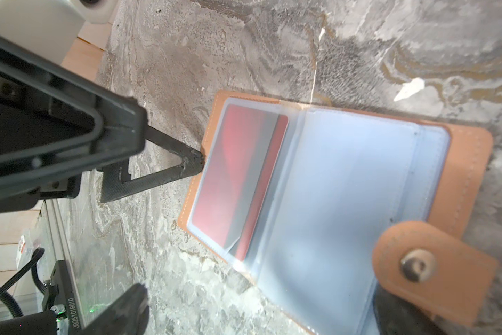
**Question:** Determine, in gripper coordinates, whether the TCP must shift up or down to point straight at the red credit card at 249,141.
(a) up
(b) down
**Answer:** a

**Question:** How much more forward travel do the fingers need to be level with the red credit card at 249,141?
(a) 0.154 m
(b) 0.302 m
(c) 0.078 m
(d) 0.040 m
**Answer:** c

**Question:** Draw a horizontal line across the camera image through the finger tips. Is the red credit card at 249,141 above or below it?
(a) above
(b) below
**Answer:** a

